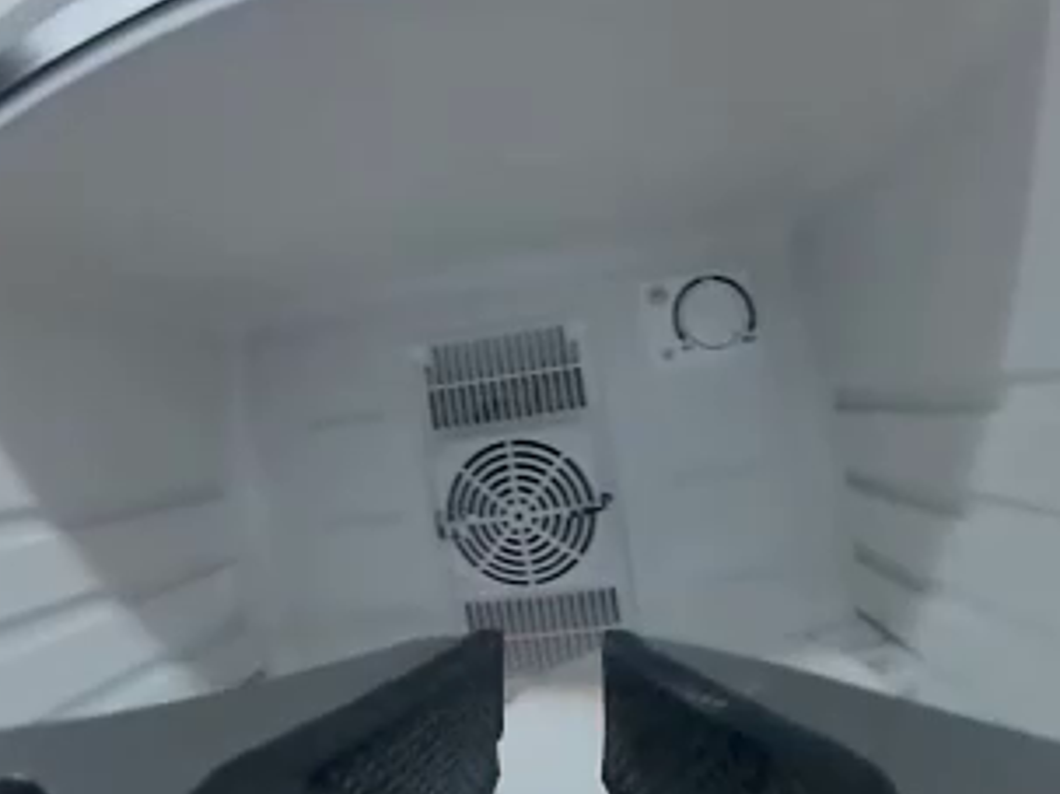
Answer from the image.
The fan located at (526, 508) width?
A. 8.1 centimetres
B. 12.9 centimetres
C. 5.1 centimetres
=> A.
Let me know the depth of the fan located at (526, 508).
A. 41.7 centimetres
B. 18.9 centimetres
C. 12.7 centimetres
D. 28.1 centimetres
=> D.
